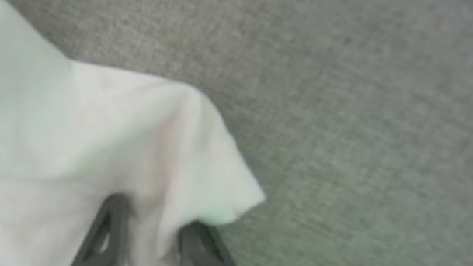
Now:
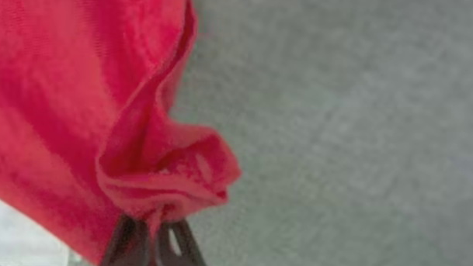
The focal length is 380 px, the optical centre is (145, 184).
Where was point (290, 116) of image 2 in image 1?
out of view
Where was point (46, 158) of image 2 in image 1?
out of view
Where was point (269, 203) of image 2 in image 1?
out of view
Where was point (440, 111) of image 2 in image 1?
out of view
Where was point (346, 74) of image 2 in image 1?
out of view
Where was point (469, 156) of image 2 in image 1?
out of view
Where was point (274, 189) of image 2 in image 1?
out of view
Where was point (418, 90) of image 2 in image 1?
out of view
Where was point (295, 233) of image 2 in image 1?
out of view
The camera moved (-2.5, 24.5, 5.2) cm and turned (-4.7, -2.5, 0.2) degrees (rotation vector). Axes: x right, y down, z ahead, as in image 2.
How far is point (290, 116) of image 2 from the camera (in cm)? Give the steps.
Same point in image 1: out of view, so can't triangulate
Depth: about 12.1 cm
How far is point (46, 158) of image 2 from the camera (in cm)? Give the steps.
Same point in image 1: out of view, so can't triangulate
Depth: about 14.5 cm
